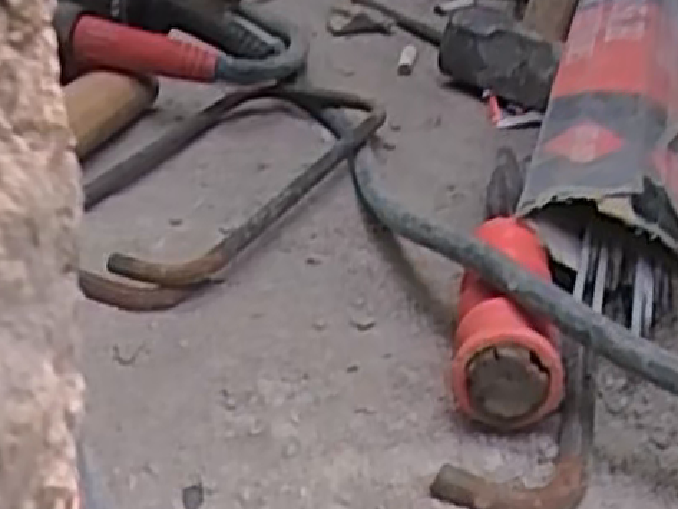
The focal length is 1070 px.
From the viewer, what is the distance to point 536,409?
1.083 feet

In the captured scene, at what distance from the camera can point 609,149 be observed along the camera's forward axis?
1.372 feet

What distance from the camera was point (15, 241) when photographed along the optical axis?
0.09 m

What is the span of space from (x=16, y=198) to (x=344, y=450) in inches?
9.86

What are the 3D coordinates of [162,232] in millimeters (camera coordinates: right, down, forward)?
(-71, -9, 435)

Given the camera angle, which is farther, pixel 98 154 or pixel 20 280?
pixel 98 154

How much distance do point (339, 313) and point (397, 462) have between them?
0.09 meters

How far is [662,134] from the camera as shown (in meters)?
0.44

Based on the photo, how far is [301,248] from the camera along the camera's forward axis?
439mm

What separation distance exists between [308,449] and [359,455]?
0.051 ft

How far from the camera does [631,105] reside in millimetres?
450

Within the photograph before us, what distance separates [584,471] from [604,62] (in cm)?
23.8

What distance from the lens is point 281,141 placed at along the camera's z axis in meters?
0.54

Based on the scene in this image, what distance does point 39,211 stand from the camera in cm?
8.9

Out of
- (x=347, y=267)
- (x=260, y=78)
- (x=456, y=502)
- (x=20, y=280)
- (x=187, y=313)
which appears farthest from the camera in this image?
(x=260, y=78)

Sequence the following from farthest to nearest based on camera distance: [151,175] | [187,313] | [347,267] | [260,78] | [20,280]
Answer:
[260,78] → [151,175] → [347,267] → [187,313] → [20,280]

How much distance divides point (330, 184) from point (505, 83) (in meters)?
0.15

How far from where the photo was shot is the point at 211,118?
0.54 meters

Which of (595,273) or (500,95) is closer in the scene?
(595,273)

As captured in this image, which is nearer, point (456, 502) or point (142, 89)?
point (456, 502)

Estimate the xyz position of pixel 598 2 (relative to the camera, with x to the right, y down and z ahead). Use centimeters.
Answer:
(13.5, -13.1, 55.4)

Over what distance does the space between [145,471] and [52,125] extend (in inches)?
8.95

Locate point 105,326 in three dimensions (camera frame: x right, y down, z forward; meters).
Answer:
(-0.081, 0.025, 0.374)
